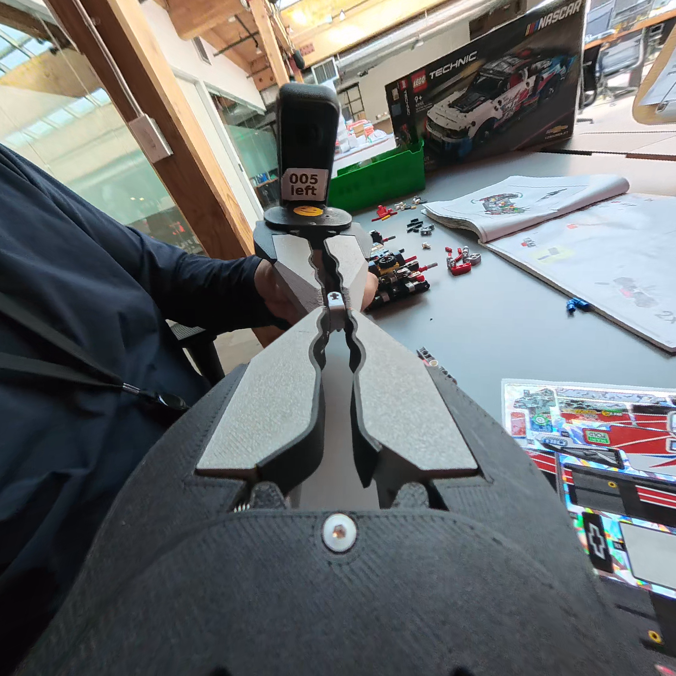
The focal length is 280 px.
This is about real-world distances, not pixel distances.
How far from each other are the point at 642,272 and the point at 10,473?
0.525 metres

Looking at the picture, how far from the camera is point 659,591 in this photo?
11.4cm

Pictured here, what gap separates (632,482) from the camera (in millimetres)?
144

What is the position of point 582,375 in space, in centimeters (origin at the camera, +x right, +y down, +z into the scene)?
(17.1, 2.6, 19.8)

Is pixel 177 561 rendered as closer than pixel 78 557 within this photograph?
Yes

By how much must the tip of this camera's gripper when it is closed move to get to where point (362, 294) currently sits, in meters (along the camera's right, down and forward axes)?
(0.015, -0.013, 0.020)

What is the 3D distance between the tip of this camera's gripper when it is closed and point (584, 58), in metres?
4.548

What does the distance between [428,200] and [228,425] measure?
742mm

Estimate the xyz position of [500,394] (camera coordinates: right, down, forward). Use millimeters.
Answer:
(118, 42, 207)

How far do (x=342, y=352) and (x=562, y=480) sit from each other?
207mm

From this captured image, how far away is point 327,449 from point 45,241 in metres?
0.332

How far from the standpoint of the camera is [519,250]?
349mm

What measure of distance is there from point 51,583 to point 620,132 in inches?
43.00

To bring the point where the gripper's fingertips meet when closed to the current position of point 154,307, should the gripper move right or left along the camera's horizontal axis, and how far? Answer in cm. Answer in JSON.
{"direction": "left", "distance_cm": 23.8}

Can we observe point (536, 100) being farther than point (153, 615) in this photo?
Yes

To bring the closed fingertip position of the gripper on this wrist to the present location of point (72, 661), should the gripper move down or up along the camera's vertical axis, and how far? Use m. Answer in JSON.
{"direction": "down", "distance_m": 0.056}

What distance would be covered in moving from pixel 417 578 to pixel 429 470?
0.073 feet

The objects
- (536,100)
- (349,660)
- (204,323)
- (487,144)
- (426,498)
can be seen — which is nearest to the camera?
(349,660)

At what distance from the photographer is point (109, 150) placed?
3426 millimetres

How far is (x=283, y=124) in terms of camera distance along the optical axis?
202 mm

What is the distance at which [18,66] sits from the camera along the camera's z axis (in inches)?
114.29

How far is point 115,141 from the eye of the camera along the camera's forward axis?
342.5 cm

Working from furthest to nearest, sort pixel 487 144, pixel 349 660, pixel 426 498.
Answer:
1. pixel 487 144
2. pixel 426 498
3. pixel 349 660

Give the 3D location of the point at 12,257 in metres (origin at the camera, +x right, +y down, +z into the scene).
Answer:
(-0.269, -0.067, 0.234)

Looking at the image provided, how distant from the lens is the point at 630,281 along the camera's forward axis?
24.8cm

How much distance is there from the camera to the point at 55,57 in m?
2.970

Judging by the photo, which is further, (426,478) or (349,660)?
(426,478)
